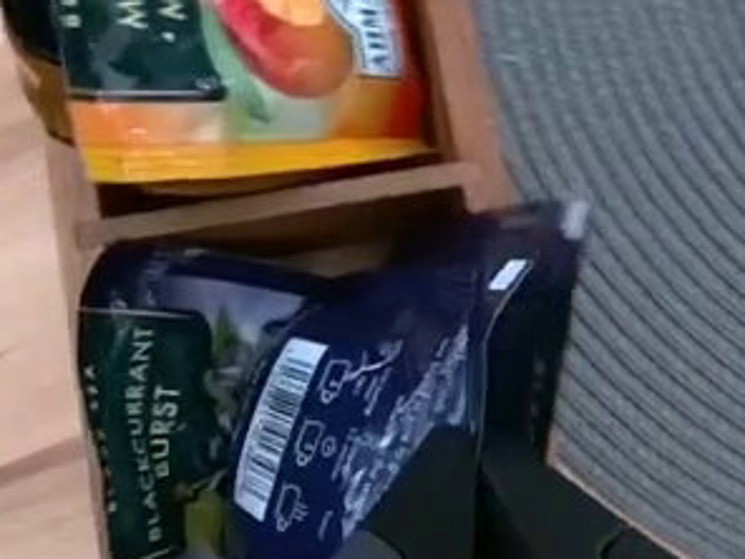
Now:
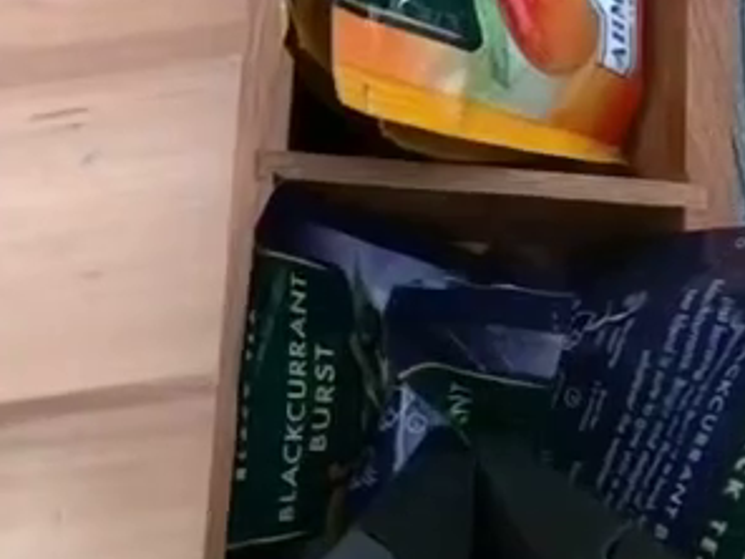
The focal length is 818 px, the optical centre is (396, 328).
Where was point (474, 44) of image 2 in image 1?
[220, 94]
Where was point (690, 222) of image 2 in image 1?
[470, 198]
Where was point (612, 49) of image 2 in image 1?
[373, 58]
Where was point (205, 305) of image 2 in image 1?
hidden
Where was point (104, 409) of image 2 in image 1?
[31, 473]
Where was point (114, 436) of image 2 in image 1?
[45, 495]
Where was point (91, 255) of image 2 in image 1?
out of view
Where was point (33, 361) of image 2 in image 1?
out of view
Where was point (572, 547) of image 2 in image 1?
on the gripper
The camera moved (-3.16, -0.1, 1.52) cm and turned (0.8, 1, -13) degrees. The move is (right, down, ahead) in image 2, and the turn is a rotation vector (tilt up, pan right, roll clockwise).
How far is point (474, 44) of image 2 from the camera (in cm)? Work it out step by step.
In image 1: (220, 94)
Lens distortion: small
With the camera's turn undone = (220, 94) rotated by (-0.8, -1, 13) degrees = (262, 70)
Shift in x = 262 - 474 = -212 px
Pixels from centre = 262 - 396 = -134 px
Depth = (focal length * move right - pixels from centre * move ahead) / shift = (818 * (-3.16) - (-134) * 1.52) / (-212) = (-2584.88 - (-203.68)) / (-212) = -2381.2 / (-212) = 11.2 cm
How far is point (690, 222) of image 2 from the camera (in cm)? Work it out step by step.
In image 1: (470, 198)
Lens distortion: small
With the camera's turn undone = (470, 198) rotated by (-0.8, -1, 13) degrees = (482, 228)
Shift in x = 482 - 690 = -208 px
Pixels from centre = 482 - 396 = 86 px
Depth = (focal length * move right - pixels from centre * move ahead) / shift = (818 * (-3.16) - 86 * 1.52) / (-208) = (-2584.88 - 130.72) / (-208) = -2715.6 / (-208) = 13.1 cm
